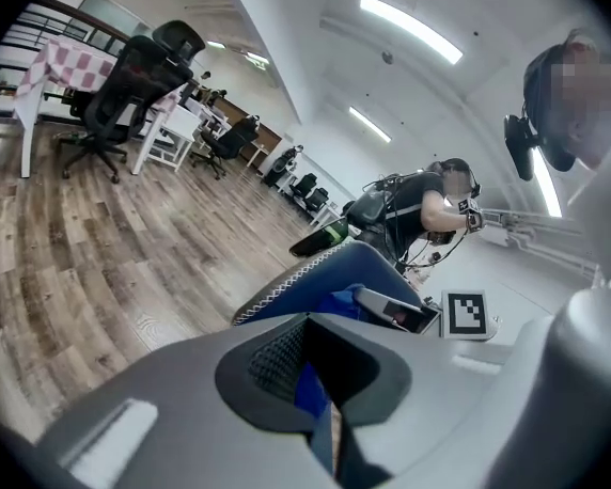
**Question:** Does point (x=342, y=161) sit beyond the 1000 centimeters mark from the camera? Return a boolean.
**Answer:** False

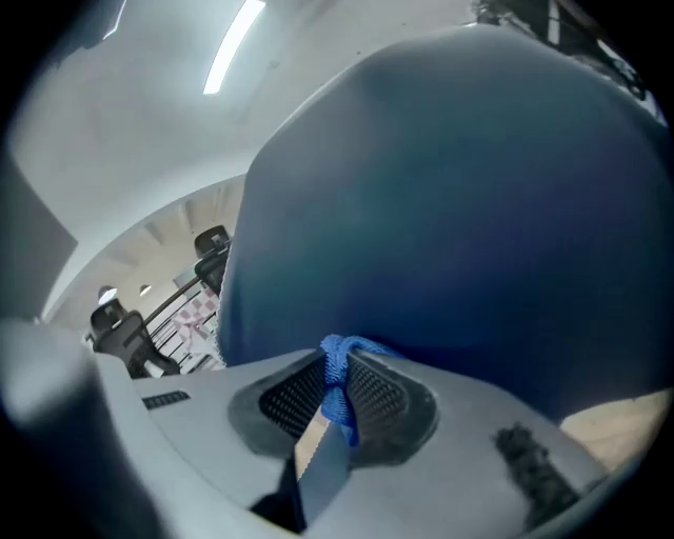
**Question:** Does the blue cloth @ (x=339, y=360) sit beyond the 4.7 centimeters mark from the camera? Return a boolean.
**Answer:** True

